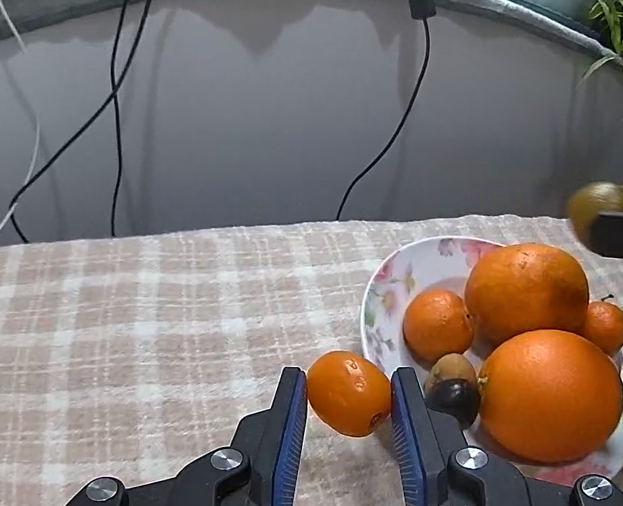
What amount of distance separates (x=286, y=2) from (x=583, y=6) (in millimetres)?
411

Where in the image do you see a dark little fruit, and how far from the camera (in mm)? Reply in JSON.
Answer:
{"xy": [452, 389], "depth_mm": 165}

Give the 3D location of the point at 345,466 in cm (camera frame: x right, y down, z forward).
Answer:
(1.4, 9.7, 17.1)

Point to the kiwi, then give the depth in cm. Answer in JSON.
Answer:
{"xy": [598, 208], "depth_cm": 14.1}

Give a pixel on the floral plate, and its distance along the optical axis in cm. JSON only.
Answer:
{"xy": [390, 289], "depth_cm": 22.3}

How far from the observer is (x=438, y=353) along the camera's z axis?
0.652 ft

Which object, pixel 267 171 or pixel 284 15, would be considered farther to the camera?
pixel 267 171

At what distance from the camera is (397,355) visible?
0.199 m

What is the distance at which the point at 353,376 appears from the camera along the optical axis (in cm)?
11.5

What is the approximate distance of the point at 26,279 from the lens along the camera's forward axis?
214 millimetres

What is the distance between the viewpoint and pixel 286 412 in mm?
96

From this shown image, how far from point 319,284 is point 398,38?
26.5 centimetres

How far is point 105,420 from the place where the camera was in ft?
0.541

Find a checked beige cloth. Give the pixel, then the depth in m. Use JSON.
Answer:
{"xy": [51, 331], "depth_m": 0.193}

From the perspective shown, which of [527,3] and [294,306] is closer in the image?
[294,306]

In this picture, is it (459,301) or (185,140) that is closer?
(459,301)

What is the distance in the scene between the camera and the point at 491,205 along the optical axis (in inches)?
22.04

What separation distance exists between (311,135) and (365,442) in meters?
0.316

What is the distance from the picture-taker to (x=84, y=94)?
1.046 feet

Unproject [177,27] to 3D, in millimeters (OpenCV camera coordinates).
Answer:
(-118, -194, 308)

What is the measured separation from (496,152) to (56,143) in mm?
510

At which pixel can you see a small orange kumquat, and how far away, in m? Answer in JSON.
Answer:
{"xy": [349, 392], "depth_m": 0.112}
